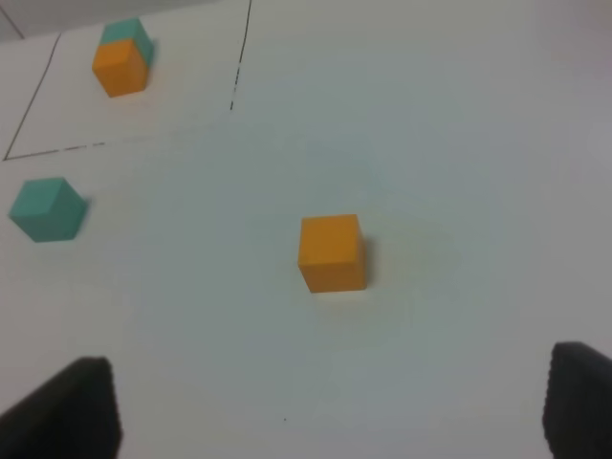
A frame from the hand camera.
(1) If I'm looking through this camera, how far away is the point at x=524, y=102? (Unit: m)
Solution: 0.478
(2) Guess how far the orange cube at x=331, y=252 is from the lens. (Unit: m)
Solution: 0.376
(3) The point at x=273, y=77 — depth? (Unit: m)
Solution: 0.584
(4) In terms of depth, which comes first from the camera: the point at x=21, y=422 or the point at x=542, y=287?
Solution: point at x=21, y=422
